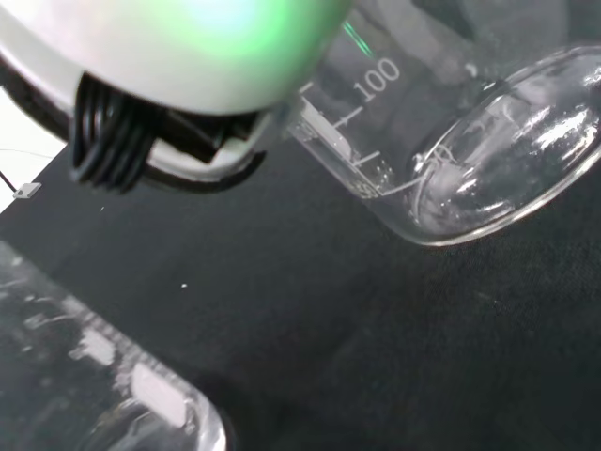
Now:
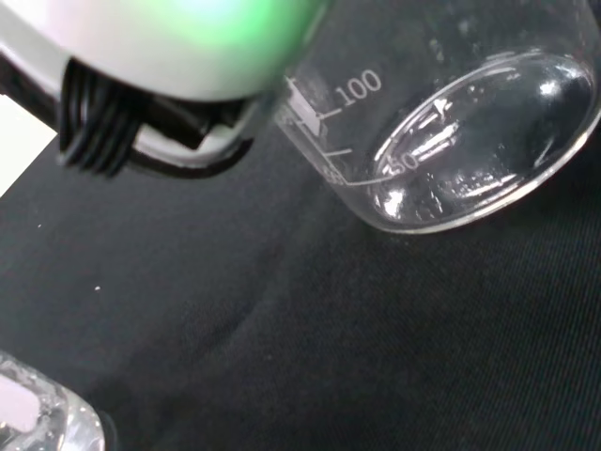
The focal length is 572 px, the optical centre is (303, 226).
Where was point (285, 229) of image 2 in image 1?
[376, 264]
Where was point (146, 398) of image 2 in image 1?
[257, 400]
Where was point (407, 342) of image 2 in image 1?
[503, 391]
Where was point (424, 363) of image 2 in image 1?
[521, 411]
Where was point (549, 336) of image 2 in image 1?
out of view
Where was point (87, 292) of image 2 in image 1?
[173, 287]
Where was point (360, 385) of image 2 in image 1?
[463, 421]
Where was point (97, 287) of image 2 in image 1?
[183, 285]
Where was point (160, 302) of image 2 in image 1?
[254, 311]
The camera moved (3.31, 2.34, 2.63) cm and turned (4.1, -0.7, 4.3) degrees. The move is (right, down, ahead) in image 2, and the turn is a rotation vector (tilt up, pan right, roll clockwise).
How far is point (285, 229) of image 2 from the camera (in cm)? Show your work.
In image 1: (376, 264)
Lens distortion: small
With the camera's turn undone = (376, 264) rotated by (-4.1, 0.7, -4.3) degrees = (388, 300)
Shift in x = 388 - 285 = 103 px
Pixels from centre = 388 - 303 = 85 px
Depth = (focal length * move right - pixels from centre * move ahead) / shift = (572 * 3.31 - 85 * 2.63) / 103 = (1893.32 - 223.55) / 103 = 1669.77 / 103 = 16.2 cm
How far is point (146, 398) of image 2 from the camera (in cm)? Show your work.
In image 1: (257, 400)
Lens distortion: small
With the camera's turn undone = (257, 400) rotated by (-4.1, 0.7, -4.3) degrees = (278, 448)
Shift in x = 278 - 146 = 132 px
Pixels from centre = 278 - 303 = -25 px
Depth = (focal length * move right - pixels from centre * move ahead) / shift = (572 * 3.31 - (-25) * 2.63) / 132 = (1893.32 - (-65.75)) / 132 = 1959.07 / 132 = 14.8 cm
